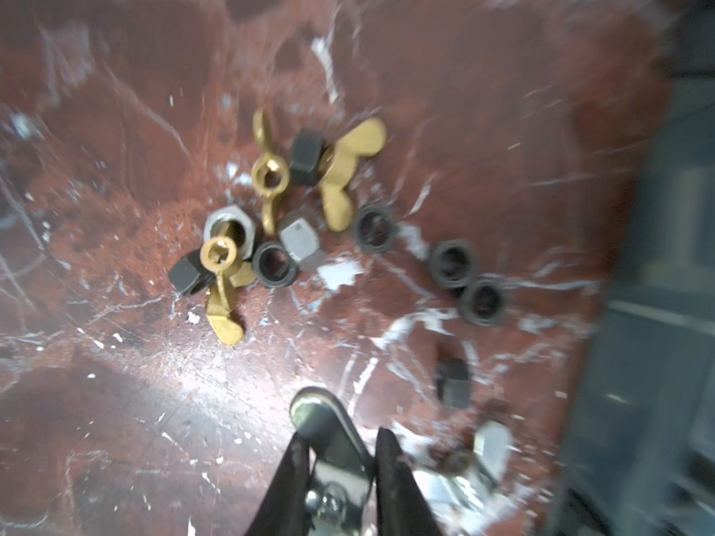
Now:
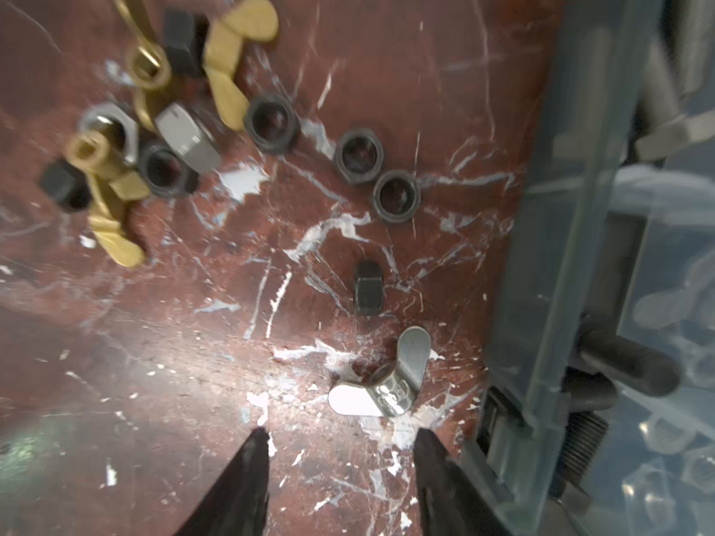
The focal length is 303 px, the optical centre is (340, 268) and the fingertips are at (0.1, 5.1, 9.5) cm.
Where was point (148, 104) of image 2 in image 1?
[273, 214]
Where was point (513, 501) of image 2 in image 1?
out of view
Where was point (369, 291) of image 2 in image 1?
[462, 394]
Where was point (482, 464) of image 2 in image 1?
out of view
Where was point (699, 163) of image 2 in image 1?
out of view
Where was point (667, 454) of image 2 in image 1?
out of view
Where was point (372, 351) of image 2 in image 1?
[448, 438]
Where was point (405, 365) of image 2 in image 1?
[484, 459]
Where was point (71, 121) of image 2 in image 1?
[191, 213]
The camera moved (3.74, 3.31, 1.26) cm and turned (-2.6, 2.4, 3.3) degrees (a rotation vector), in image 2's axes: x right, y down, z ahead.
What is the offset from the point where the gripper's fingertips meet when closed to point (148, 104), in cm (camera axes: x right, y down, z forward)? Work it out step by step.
Match in image 1: (273, 214)
Lens distortion: small
Without the rotation = (273, 214) rotated by (2.6, -2.4, -3.3) degrees = (255, 203)
Parallax in x = 255 - 148 = 107 px
Pixels from centre = 255 - 340 = -85 px
Depth = (focal length × move right - pixels from centre × move ahead) / parallax = (303 × 3.74 - (-85) × 1.26) / 107 = (1133.22 - (-107.1)) / 107 = 1240.32 / 107 = 11.6 cm
Right of the camera ≈ -7.4 cm
Down from the camera ≈ -5.9 cm
From the fingertips = (right, down, depth) - fingertips = (-7.4, -5.9, 11.6) - (0.1, 5.1, 9.5) = (-7.5, -11.0, 2.1) cm
If I closed now, would that point be between the fingertips? no
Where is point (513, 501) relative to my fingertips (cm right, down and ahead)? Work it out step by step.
Match in image 1: out of view, so can't triangulate
Estimated depth ≈ 10.9 cm
Right of the camera ≈ 6.2 cm
Down from the camera ≈ 7.8 cm
From the fingertips = (right, down, depth) - fingertips = (6.2, 7.8, 10.9) - (0.1, 5.1, 9.5) = (6.1, 2.7, 1.4) cm
If I closed now, would that point be between the fingertips? no
